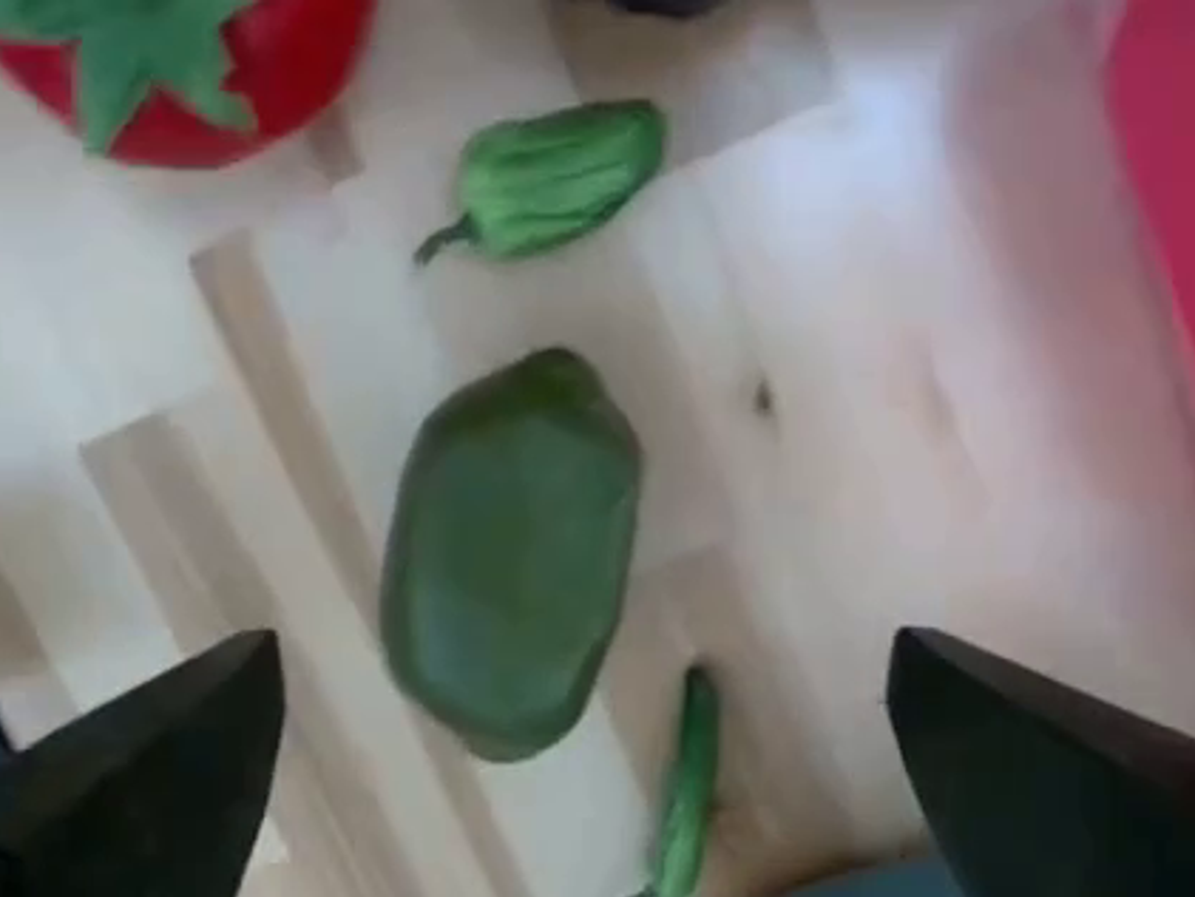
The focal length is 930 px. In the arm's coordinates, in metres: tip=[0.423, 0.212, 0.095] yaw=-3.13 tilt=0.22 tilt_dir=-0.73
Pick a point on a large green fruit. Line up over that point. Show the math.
Large green fruit: pixel (512, 529)
Where the gripper would land: (615, 565)
Gap right in the picture ≈ -0.017 m
Gap up in the picture ≈ 0.006 m
Picture right, in the arm's axes = (cos(yaw), sin(yaw)) = (cos(-3.13), sin(-3.13)) = (-1.000, -0.012)
Picture up, in the arm's axes = (-sin(yaw), cos(yaw)) = (0.012, -1.000)
Move = gap right * picture right + gap up * picture up = -0.017 * (-1.000, -0.012) + 0.006 * (0.012, -1.000) = (0.017, -0.006) m
Target = tip + move = (0.423, 0.212) + (0.017, -0.006) = (0.440, 0.206) m
Distance to move = sqrt(0.017^2 + (-0.006)^2) = 0.018 m
Lined up to begin with (within 0.02 m)? 0.018 < 0.02, so yes
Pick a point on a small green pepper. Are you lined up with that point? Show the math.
Small green pepper: pixel (557, 168)
Where the gripper would land: (615, 565)
Gap right in the picture ≈ -0.013 m
Gap up in the picture ≈ 0.068 m
Picture right, in the arm's axes = (cos(yaw), sin(yaw)) = (cos(-3.13), sin(-3.13)) = (-1.000, -0.012)
Picture up, in the arm's axes = (-sin(yaw), cos(yaw)) = (0.012, -1.000)
Move = gap right * picture right + gap up * picture up = -0.013 * (-1.000, -0.012) + 0.068 * (0.012, -1.000) = (0.014, -0.068) m
Target = tip + move = (0.423, 0.212) + (0.014, -0.068) = (0.437, 0.144) m
Distance to move = sqrt(0.014^2 + (-0.068)^2) = 0.069 m
Lined up (within 0.02 m)? 0.069 >= 0.02, so no
